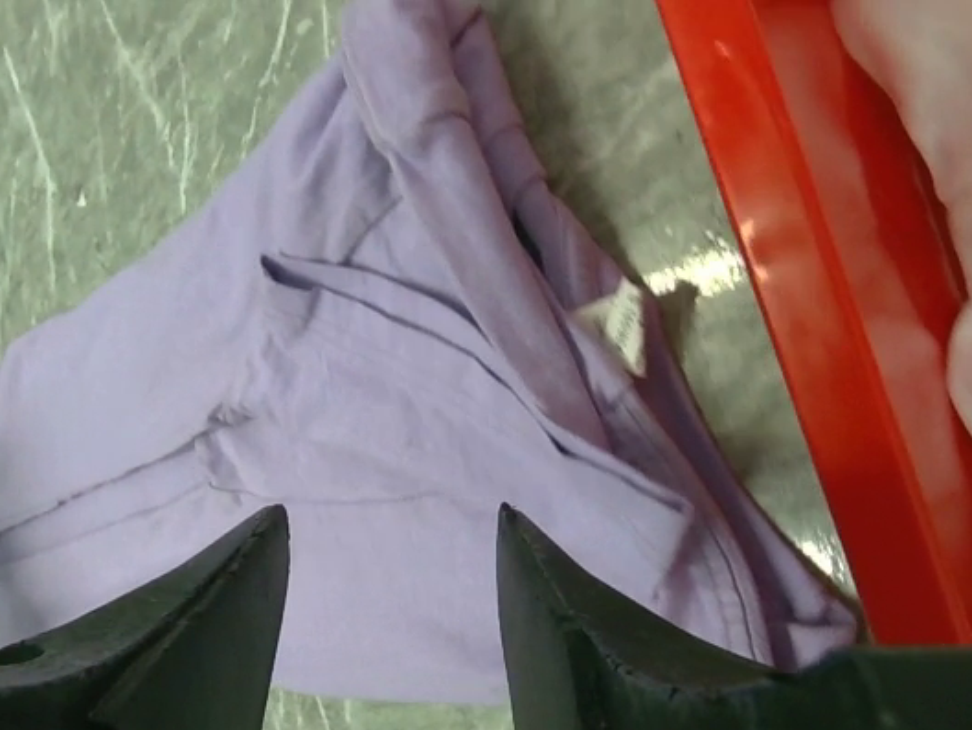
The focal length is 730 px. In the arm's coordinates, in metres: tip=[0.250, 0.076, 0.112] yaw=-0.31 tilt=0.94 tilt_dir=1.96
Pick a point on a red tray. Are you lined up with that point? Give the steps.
Red tray: pixel (835, 212)
Spot straight below the gripper: (571, 459)
Offset right in the picture ~ 0.068 m
Offset up in the picture ~ 0.061 m
Picture right, in the arm's axes = (cos(yaw), sin(yaw)) = (cos(-0.31), sin(-0.31)) = (0.952, -0.305)
Picture up, in the arm's axes = (-sin(yaw), cos(yaw)) = (0.305, 0.952)
Move = offset right * picture right + offset up * picture up = 0.068 * (0.952, -0.305) + 0.061 * (0.305, 0.952) = (0.083, 0.037) m
Target = tip + move = (0.250, 0.076) + (0.083, 0.037) = (0.333, 0.113) m
Length of the move = sqrt(0.083**2 + 0.037**2) = 0.091 m
Lined up (within 0.02 m)? 0.091 >= 0.02, so no
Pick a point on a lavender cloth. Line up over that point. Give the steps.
Lavender cloth: pixel (346, 346)
Spot straight below the gripper: (571, 459)
Offset right in the picture ~ -0.108 m
Offset up in the picture ~ 0.024 m
Picture right, in the arm's axes = (cos(yaw), sin(yaw)) = (cos(-0.31), sin(-0.31)) = (0.952, -0.305)
Picture up, in the arm's axes = (-sin(yaw), cos(yaw)) = (0.305, 0.952)
Move = offset right * picture right + offset up * picture up = -0.108 * (0.952, -0.305) + 0.024 * (0.305, 0.952) = (-0.095, 0.056) m
Target = tip + move = (0.250, 0.076) + (-0.095, 0.056) = (0.155, 0.132) m
Length of the move = sqrt((-0.095)**2 + 0.056**2) = 0.110 m
Lined up before moving (within 0.02 m)? 0.110 >= 0.02, so no
